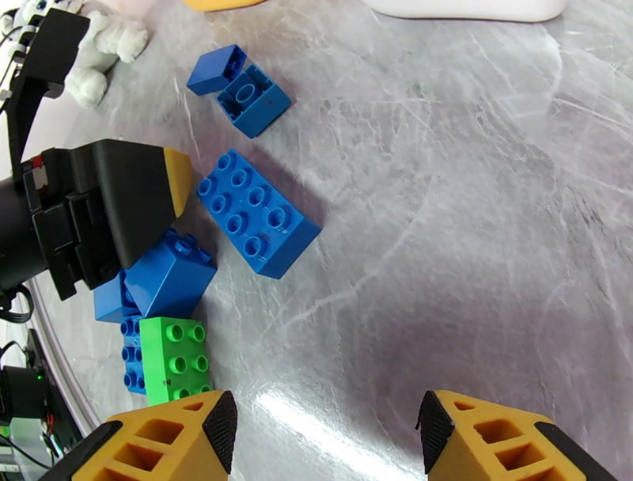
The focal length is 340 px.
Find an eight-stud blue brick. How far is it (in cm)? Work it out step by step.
Position in the image: (262, 224)
Edges: (230, 239), (276, 190)
Size in pixels = sqrt((276 - 230)^2 + (239 - 190)^2) = 67 px
Real size ≈ 3.1 cm
Depth = focal length * real size / size in pixels = 340 * 3.1 / 67 = 15.7 cm
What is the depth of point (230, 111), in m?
0.17
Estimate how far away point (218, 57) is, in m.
0.20
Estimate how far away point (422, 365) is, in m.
0.12
